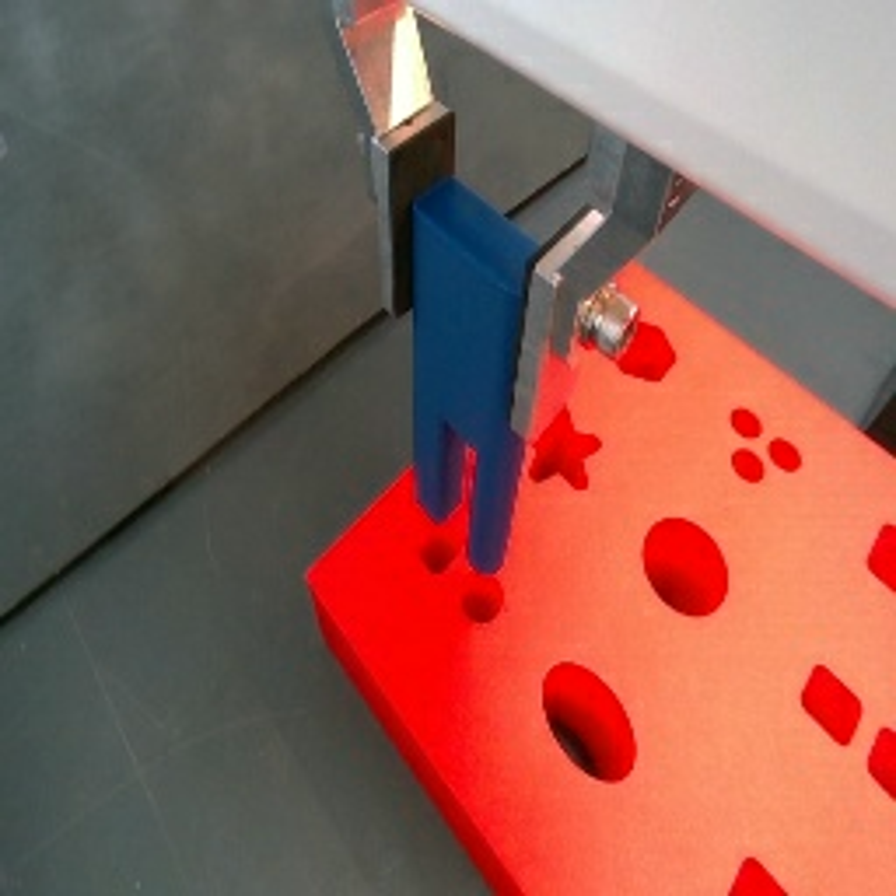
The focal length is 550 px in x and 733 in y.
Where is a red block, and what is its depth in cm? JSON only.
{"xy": [638, 698], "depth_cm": 20.5}
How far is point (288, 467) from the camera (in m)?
0.312
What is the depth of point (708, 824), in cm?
18.6
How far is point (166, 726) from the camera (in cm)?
24.5
